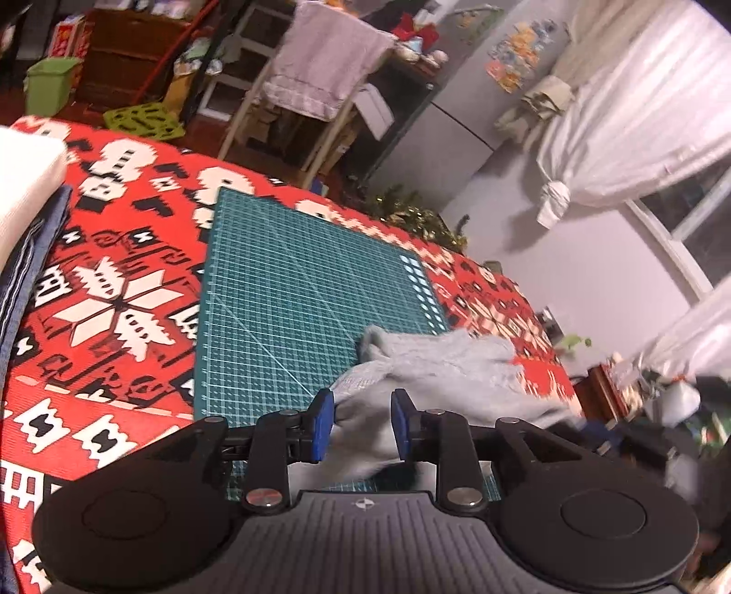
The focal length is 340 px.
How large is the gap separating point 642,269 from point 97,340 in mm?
1547

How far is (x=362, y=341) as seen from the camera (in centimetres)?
31.8

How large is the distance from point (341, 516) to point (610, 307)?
146.5 cm

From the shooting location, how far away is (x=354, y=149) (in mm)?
1660

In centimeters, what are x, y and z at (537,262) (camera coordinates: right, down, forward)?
(80.3, -26.8, 145.0)

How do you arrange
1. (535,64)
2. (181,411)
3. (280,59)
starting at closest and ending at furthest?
(181,411)
(280,59)
(535,64)

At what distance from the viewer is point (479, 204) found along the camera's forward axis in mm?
1762

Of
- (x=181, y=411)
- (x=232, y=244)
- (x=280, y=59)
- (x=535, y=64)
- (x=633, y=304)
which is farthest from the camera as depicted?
(x=535, y=64)

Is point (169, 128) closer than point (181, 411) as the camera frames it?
No

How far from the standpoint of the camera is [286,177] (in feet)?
4.529

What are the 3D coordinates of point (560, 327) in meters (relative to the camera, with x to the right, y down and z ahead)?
(0.847, 0.038, 1.320)

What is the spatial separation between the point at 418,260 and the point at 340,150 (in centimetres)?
130.0

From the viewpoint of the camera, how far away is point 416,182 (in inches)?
66.27

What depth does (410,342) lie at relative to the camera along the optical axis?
1.123 ft

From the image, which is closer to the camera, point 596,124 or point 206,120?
point 596,124

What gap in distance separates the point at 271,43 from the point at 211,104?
442mm

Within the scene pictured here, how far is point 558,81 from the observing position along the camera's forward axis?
111.7cm

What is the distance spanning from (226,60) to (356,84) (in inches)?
31.22

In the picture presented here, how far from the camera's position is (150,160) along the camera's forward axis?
299 mm

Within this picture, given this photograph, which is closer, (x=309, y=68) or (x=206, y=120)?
(x=309, y=68)

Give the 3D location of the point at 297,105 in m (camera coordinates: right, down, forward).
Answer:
(-0.217, -0.676, 0.913)

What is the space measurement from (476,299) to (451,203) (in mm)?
1578

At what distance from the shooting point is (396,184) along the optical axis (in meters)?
1.510
